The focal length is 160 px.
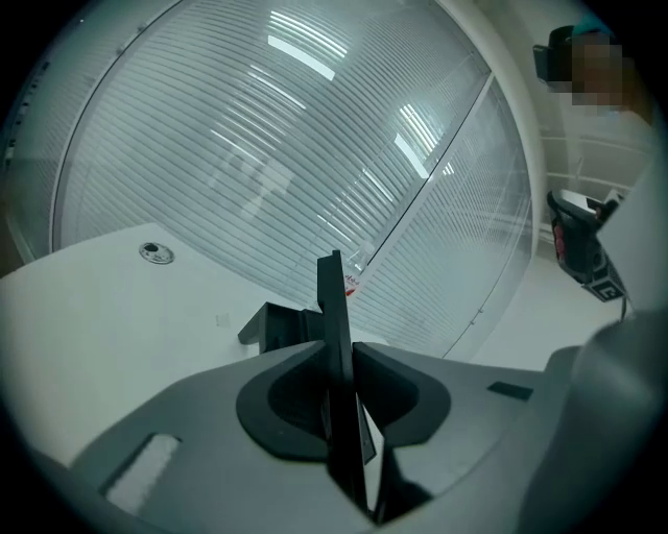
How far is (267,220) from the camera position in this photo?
35.0cm

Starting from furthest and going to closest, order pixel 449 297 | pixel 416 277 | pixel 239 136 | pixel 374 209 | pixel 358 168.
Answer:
pixel 449 297 > pixel 416 277 > pixel 374 209 > pixel 358 168 > pixel 239 136

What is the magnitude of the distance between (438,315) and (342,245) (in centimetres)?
65.3

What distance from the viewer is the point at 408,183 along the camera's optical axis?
1.409 ft

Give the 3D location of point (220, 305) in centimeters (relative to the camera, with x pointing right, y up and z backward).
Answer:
(-19.6, -6.7, -23.3)

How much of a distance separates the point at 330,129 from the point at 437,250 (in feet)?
1.819

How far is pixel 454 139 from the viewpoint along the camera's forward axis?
1.226ft

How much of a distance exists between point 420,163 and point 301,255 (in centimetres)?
47.0

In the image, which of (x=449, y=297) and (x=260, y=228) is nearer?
(x=260, y=228)

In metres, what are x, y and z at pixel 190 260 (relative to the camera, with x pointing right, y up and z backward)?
(-0.295, 0.012, -0.256)

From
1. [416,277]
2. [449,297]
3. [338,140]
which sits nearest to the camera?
[338,140]

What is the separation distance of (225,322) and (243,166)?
1.066 feet

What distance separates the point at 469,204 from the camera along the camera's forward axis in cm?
54.0

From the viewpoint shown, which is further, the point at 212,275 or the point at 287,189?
the point at 287,189

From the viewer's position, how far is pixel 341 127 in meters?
0.319

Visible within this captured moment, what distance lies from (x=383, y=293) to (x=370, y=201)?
307 millimetres

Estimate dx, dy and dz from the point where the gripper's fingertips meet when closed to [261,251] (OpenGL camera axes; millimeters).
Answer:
(-189, 89, -258)

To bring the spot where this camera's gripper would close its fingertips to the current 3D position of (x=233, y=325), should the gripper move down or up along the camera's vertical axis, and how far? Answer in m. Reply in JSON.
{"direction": "down", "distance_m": 0.042}

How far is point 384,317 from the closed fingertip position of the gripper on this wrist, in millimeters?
512

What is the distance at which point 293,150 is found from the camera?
1.021 feet

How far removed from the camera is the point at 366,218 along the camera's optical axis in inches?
16.83

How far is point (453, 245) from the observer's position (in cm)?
58.0

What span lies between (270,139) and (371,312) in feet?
1.915

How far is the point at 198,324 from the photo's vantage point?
171 mm

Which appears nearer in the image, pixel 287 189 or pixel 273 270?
pixel 287 189

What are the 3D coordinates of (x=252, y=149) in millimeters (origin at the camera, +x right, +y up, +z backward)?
(-185, 262, -281)

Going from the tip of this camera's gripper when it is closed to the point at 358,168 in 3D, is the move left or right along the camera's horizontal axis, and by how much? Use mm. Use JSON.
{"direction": "right", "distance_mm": 54}
